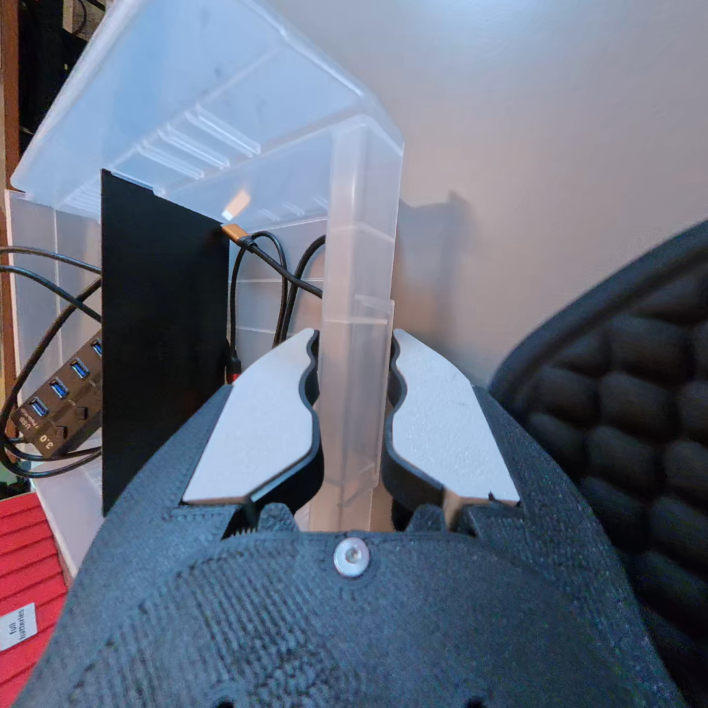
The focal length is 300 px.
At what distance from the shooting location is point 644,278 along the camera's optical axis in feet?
0.271

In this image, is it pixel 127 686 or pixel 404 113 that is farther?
pixel 404 113

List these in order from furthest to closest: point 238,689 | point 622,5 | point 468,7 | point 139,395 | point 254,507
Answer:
point 139,395 > point 468,7 > point 622,5 > point 254,507 > point 238,689

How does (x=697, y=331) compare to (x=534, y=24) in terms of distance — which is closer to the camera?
(x=697, y=331)

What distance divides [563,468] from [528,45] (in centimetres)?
15.1

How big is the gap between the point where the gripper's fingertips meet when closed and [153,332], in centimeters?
12.5

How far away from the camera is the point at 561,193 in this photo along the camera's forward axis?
0.106 metres

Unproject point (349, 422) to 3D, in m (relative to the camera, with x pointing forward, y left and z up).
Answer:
(0.114, 0.002, -0.026)

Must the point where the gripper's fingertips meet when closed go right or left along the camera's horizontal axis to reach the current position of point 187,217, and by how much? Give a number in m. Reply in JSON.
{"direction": "left", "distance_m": 0.103}

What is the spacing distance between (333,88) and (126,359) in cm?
16.7

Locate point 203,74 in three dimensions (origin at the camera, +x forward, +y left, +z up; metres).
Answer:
(0.095, 0.048, 0.090)

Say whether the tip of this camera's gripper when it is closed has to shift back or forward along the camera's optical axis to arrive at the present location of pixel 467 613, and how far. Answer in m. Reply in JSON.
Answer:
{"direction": "back", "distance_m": 0.100}

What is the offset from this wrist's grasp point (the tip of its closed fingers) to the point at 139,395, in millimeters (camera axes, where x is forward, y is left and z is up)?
(33, 127, -34)

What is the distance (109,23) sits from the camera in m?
0.086

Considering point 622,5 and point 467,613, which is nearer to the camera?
point 467,613

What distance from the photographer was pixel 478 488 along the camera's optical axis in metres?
0.065

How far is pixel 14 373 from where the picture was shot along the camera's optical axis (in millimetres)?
1316

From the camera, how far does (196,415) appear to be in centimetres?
8.2

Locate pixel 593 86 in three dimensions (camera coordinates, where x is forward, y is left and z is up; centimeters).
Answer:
(9.9, -8.0, 8.9)

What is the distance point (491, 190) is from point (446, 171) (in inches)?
0.91

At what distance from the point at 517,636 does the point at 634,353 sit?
8.0 cm

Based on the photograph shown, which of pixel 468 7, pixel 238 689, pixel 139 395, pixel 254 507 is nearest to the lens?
pixel 238 689

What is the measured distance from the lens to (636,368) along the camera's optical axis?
3.26 inches

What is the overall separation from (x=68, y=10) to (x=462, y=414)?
241.5cm

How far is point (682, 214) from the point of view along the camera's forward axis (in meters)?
0.089

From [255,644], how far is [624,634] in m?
0.055

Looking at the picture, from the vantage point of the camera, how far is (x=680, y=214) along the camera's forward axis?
89 millimetres
